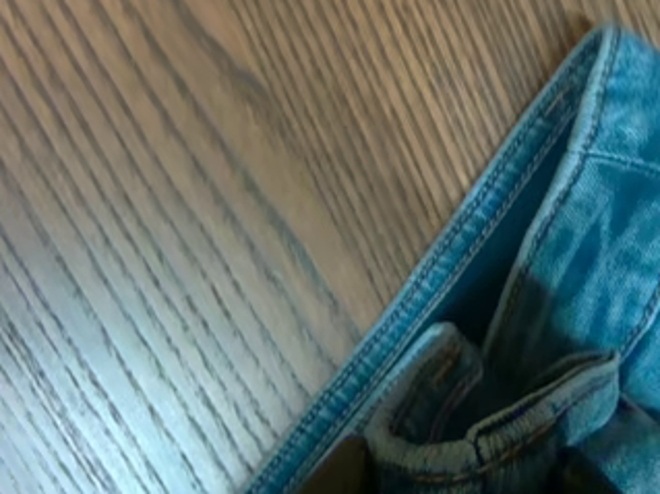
I want to know how far the table near (48, 172) is from the camera. Report lengths in meters.
~0.181 m
From this vantage point, how far off is pixel (50, 34), in meters?
~0.176 m
Distance between pixel (50, 34) and pixel (390, 98) please
Report lengths in meters.
~0.082 m
how far pixel (298, 48) from pixel (226, 362)
Report lengths in meters.
~0.082 m
Please report the distance between the lens and pixel (15, 143). Report lengths in meters.
~0.181 m
What distance is pixel (390, 98) from the camera at, in meters?
~0.166 m
Say the depth of pixel (298, 48). Report lengths in meters.
~0.168 m
How far into the scene is pixel (466, 215), counting from the camera, in meters?
~0.166 m
